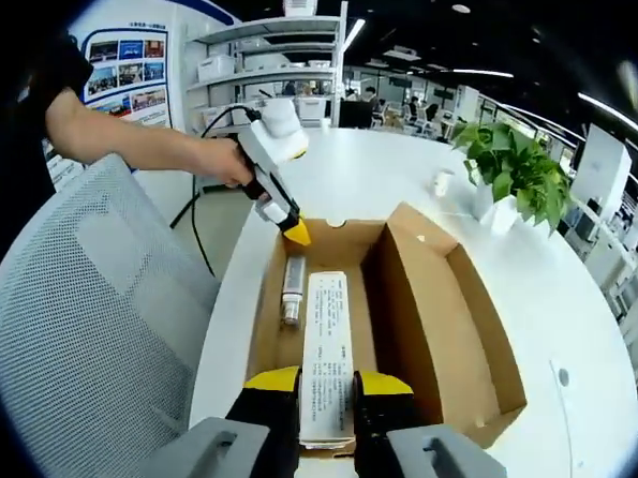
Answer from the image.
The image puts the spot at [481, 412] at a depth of 13.9 cm.
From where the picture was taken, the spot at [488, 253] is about 42.0 cm away.
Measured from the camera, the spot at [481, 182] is 47.9 cm away.
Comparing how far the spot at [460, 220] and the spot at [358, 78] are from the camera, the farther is the spot at [358, 78].
